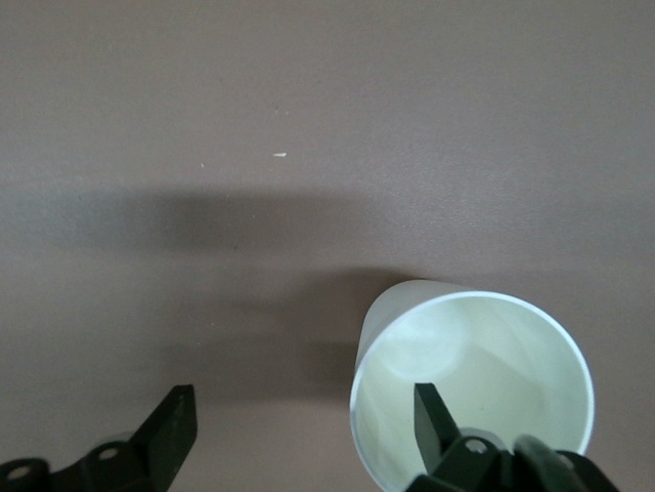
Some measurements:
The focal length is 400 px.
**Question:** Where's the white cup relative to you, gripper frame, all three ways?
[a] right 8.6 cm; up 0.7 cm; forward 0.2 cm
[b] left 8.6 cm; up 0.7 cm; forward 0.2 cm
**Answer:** a

